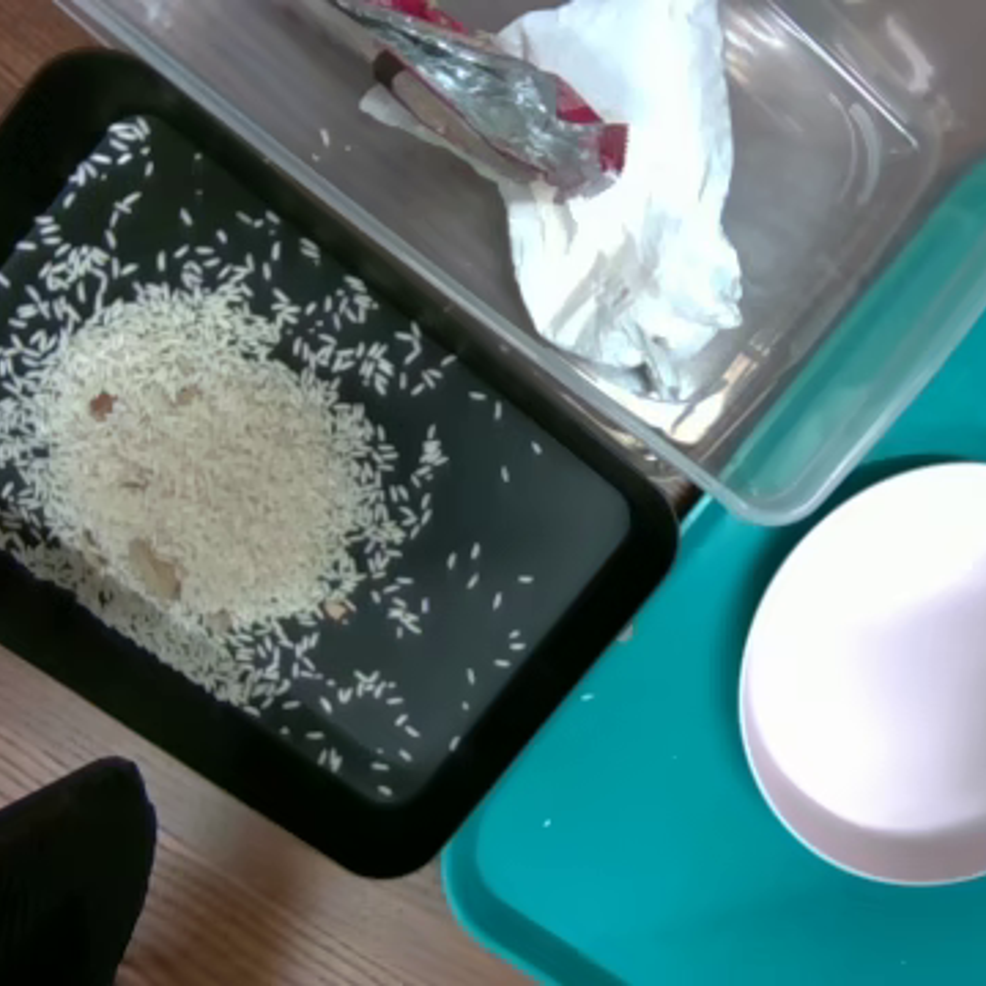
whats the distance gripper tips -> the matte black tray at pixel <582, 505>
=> 272 millimetres.
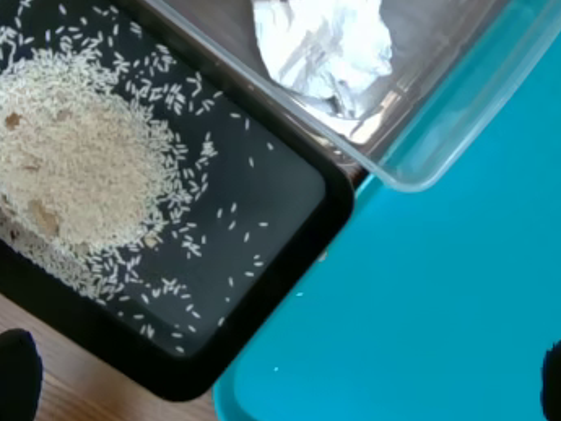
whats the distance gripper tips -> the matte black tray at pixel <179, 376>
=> 306 millimetres.
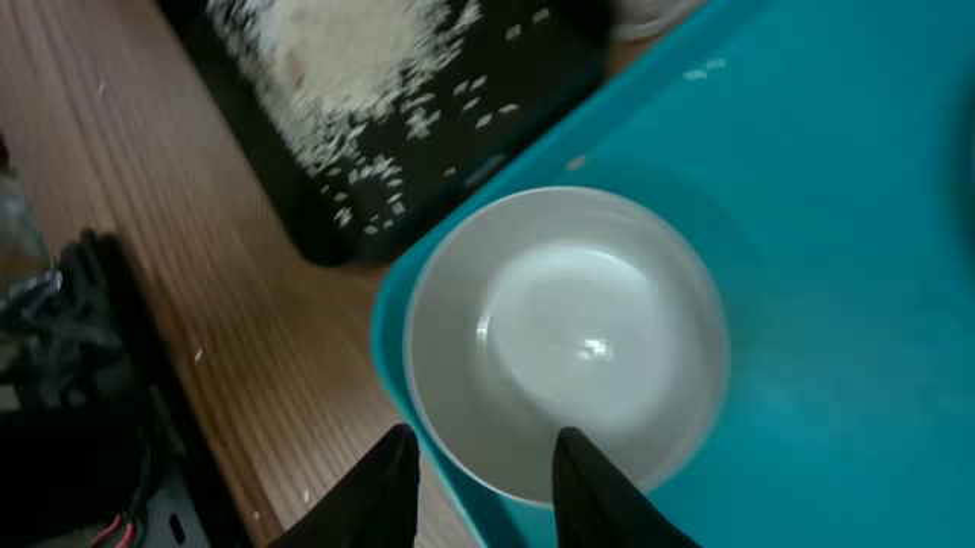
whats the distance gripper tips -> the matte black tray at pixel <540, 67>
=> 218 millimetres.
